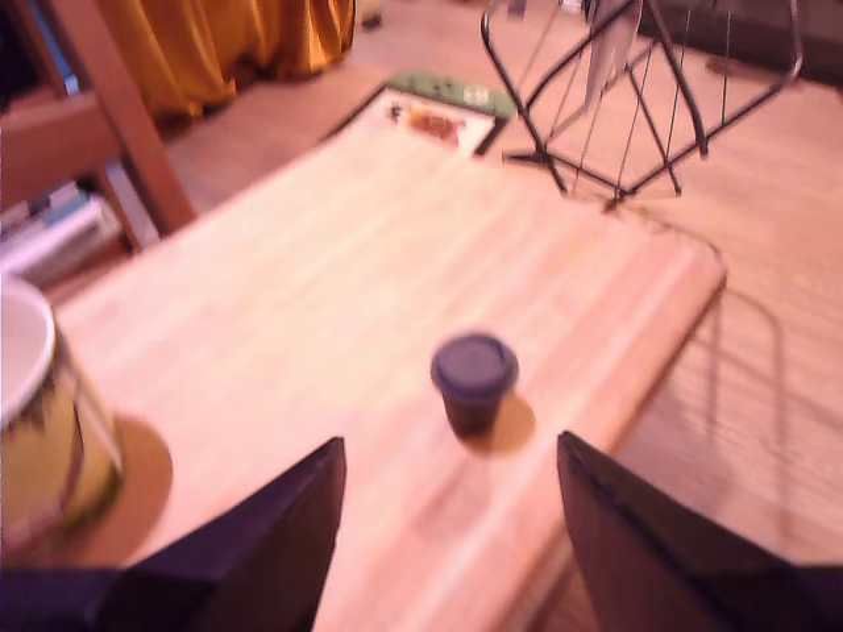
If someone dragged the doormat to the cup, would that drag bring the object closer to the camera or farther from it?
closer
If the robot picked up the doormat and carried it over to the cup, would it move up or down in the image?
down
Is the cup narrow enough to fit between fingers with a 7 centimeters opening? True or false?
true
